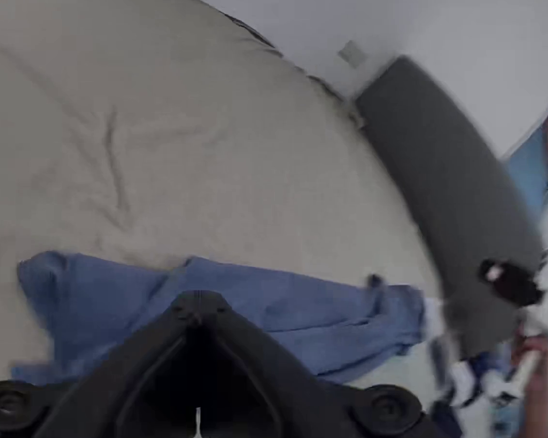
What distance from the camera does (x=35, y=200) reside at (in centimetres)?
14.2

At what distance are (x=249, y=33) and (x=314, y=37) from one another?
34.9 centimetres

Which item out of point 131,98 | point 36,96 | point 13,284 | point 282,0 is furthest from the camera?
point 282,0

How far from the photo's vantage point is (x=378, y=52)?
134.5 centimetres

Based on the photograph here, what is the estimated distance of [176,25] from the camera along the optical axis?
532 millimetres

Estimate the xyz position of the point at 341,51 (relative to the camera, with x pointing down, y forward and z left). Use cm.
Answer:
(-86.6, 128.3, -41.2)

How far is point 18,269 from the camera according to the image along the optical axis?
0.116 meters

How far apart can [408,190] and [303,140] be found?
0.779 metres

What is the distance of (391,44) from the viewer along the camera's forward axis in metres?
1.315

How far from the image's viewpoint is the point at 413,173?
1.266 meters

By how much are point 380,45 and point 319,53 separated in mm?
401

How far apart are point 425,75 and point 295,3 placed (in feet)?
2.703

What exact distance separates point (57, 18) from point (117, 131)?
0.226 m

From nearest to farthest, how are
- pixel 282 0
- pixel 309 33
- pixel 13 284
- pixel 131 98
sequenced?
pixel 13 284 → pixel 131 98 → pixel 282 0 → pixel 309 33

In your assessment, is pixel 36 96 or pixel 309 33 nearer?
pixel 36 96

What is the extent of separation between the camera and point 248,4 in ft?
3.074

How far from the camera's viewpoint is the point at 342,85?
1.503m

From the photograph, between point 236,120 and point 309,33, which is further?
point 309,33

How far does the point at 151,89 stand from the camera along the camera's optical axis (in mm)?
317

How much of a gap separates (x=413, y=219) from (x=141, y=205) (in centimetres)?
127.0

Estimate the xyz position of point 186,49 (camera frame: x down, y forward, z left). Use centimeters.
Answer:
(-36.5, 49.1, 17.3)

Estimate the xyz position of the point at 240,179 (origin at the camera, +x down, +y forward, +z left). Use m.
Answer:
(-0.055, 0.383, 0.047)

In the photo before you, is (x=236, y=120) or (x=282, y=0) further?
(x=282, y=0)
